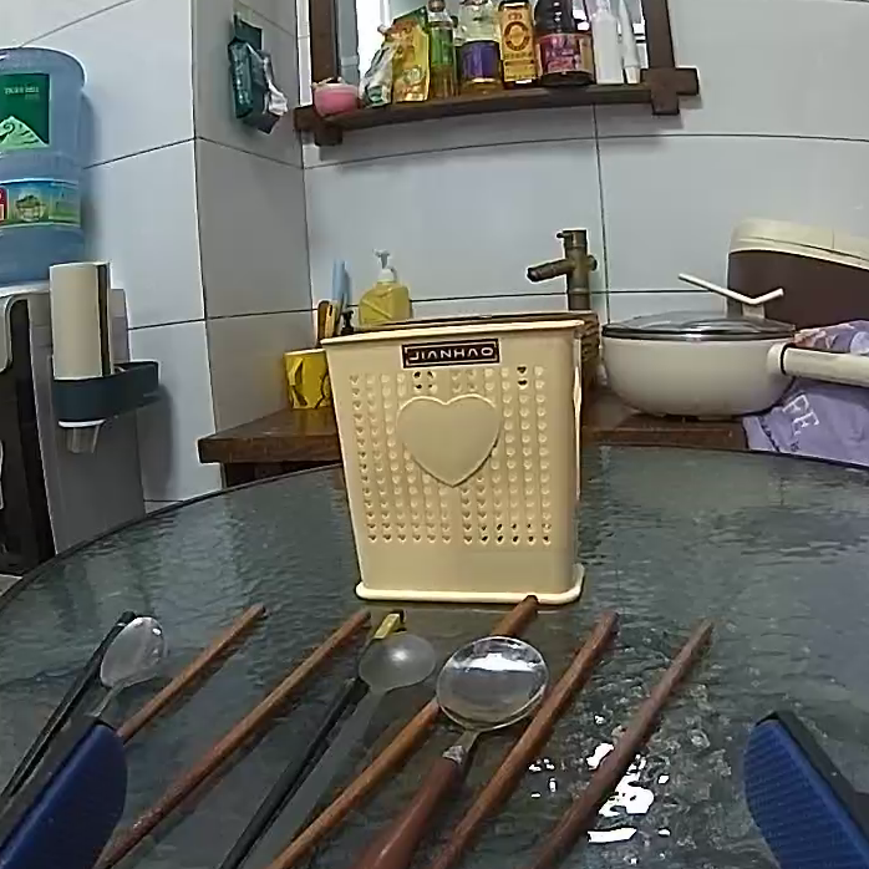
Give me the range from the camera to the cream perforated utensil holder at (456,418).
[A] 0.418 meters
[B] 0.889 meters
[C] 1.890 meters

A

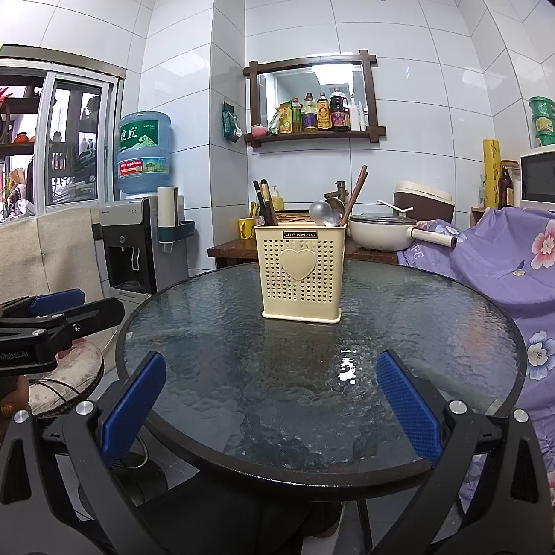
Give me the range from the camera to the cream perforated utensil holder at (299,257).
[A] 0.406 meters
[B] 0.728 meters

A

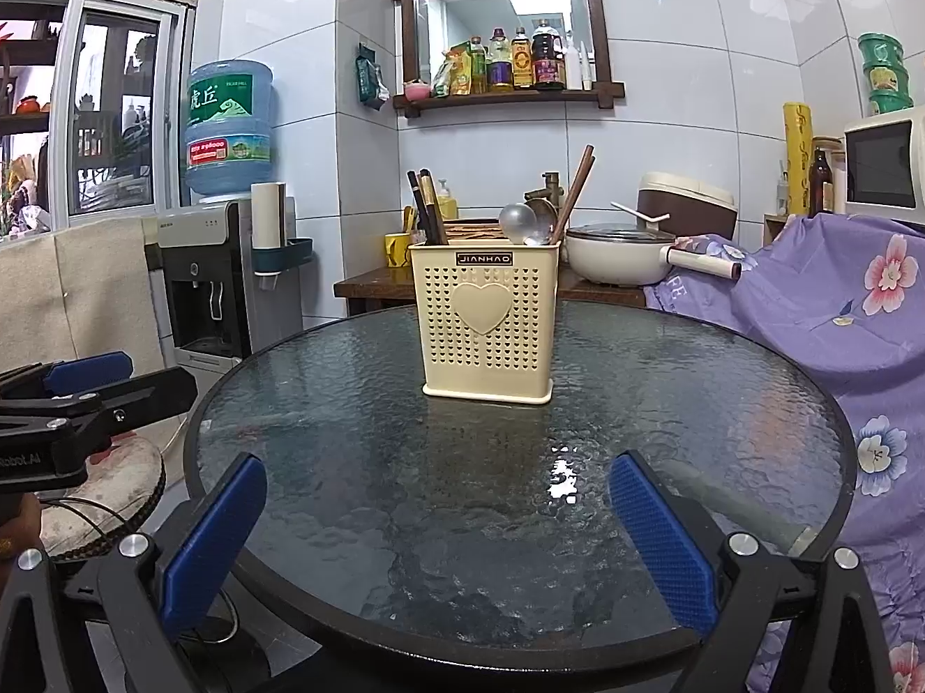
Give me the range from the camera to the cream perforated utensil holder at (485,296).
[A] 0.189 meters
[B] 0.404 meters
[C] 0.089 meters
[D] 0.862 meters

B

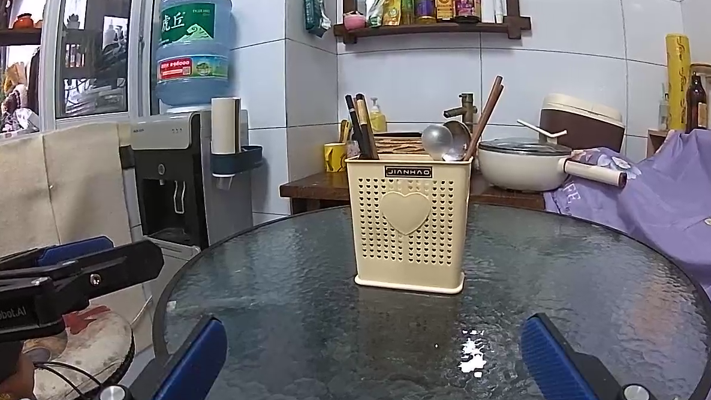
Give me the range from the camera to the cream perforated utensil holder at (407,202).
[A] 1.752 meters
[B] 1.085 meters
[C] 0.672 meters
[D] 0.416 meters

D

